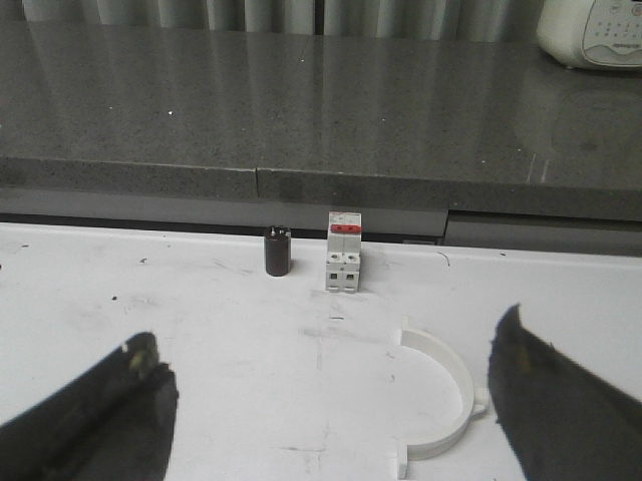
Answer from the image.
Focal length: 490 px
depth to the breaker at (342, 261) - 51 centimeters
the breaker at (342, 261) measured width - 3 centimeters
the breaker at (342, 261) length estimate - 8 centimeters
